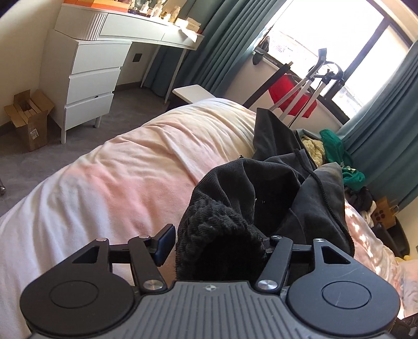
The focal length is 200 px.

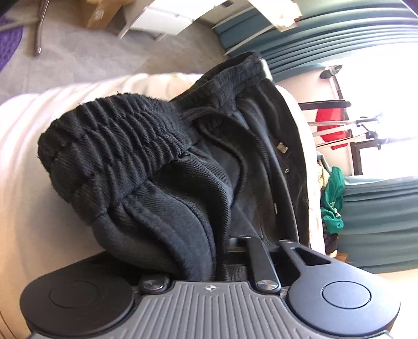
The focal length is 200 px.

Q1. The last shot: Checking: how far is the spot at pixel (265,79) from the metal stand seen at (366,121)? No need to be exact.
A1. Best guess: 47 in.

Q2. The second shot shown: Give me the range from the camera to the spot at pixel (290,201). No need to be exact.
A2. The camera is 12 in from the spot at pixel (290,201).

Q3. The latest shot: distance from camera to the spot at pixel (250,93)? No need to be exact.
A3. Roughly 11 in.

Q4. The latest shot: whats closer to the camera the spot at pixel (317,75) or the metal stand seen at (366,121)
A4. The metal stand seen at (366,121), I think.

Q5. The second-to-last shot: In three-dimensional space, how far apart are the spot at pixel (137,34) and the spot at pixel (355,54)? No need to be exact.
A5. About 76 in apart.

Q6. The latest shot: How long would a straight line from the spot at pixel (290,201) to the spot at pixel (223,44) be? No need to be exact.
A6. 77 in

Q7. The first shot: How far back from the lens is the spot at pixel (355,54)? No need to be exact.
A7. Roughly 47 in.

